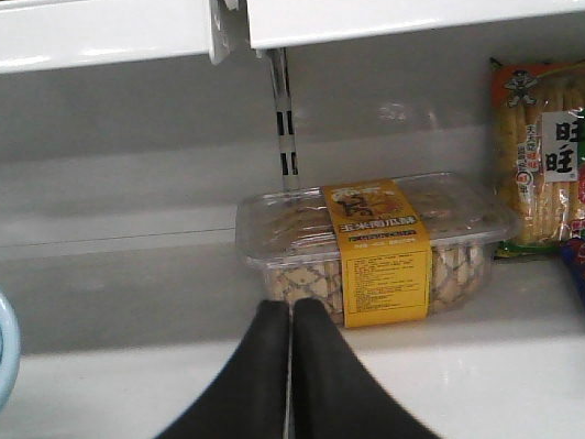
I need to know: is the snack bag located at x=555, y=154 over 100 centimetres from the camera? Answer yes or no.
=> No
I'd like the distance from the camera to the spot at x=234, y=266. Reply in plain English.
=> I'd estimate 62.6 centimetres.
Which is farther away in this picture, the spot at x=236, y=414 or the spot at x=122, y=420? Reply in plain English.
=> The spot at x=122, y=420 is further away.
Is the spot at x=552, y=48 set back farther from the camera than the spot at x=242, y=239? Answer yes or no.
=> Yes
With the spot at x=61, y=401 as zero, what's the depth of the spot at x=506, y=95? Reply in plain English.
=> Roughly 10.1 centimetres.
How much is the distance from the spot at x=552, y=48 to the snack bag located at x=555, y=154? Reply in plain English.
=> Looks like 11.7 centimetres.
